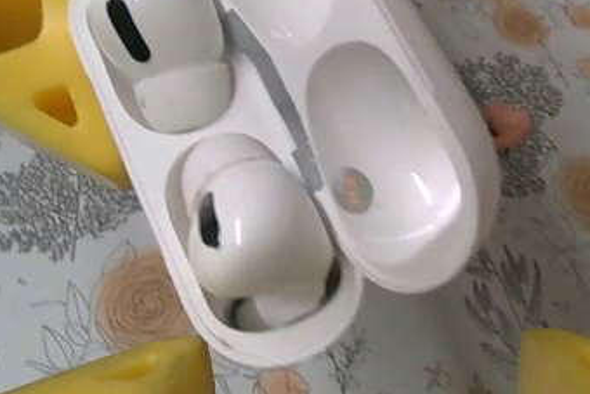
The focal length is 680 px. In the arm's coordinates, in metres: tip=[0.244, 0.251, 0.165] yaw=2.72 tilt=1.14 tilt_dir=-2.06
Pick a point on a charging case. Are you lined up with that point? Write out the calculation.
Charging case: pixel (347, 87)
Spot straight below the gripper: (367, 363)
Offset right in the image ≈ -0.008 m
Offset up in the image ≈ 0.020 m
Image right, in the arm's axes = (cos(yaw), sin(yaw)) = (cos(2.72), sin(2.72)) = (-0.912, 0.409)
Image up, in the arm's axes = (-sin(yaw), cos(yaw)) = (-0.409, -0.912)
Move = offset right * image right + offset up * image up = -0.008 * (-0.912, 0.409) + 0.020 * (-0.409, -0.912) = (-0.001, -0.022) m
Target = tip + move = (0.244, 0.251) + (-0.001, -0.022) = (0.243, 0.229) m
Length of the move = sqrt((-0.001)^2 + (-0.022)^2) = 0.022 m
Lined up (within 0.02 m)? 0.022 >= 0.02, so no
